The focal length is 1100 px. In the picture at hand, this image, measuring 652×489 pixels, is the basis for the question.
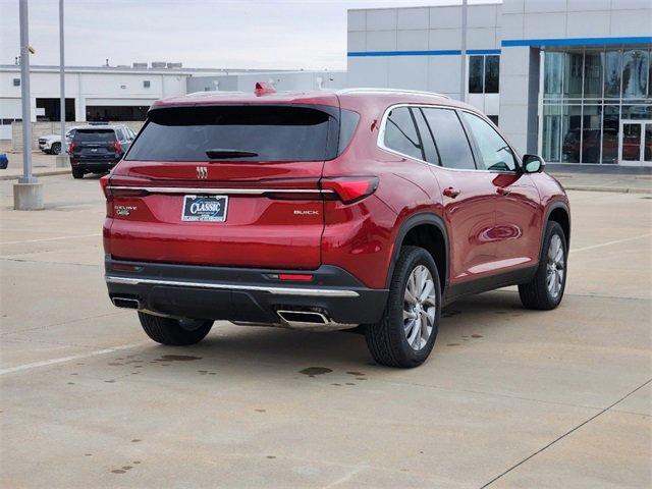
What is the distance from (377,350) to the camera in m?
7.23

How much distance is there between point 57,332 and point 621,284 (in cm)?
594

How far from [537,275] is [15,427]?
16.9ft

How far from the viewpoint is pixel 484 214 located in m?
8.39

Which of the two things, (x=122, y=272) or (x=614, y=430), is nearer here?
(x=614, y=430)

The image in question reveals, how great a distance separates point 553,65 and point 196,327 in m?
45.0

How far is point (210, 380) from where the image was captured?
704cm

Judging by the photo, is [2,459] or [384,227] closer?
[2,459]

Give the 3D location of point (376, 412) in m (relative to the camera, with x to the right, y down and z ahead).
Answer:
(0.29, 0.95, 6.22)

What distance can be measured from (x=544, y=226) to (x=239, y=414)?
170 inches

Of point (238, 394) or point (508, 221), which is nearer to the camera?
point (238, 394)

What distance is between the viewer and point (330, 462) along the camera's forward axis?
5.25 metres

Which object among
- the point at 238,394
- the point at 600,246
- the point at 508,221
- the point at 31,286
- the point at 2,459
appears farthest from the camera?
the point at 600,246

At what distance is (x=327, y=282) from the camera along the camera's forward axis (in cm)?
668

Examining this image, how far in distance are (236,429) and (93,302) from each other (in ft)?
15.6

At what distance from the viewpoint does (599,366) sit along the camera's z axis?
7.49 meters

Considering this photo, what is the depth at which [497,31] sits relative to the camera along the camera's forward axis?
56.9 m

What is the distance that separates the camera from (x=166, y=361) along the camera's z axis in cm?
767

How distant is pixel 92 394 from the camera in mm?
6637

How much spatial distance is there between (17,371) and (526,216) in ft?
14.2

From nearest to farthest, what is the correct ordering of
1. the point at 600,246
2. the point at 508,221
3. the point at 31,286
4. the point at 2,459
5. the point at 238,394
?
the point at 2,459 < the point at 238,394 < the point at 508,221 < the point at 31,286 < the point at 600,246

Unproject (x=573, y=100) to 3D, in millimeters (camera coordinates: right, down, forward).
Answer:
(11339, -6617, 50312)

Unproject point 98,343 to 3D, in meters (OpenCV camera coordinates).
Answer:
(-1.72, 0.75, 8.30)
